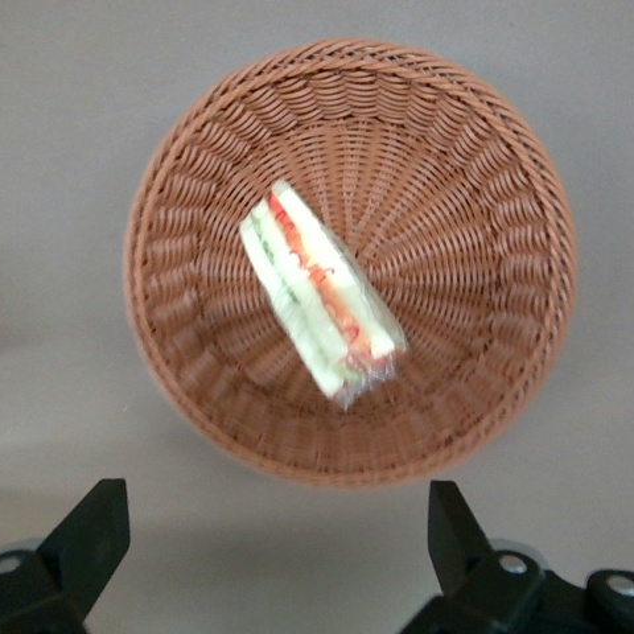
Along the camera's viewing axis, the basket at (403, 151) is thirty-five centimetres out.
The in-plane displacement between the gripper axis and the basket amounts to seven centimetres right and fourteen centimetres up.
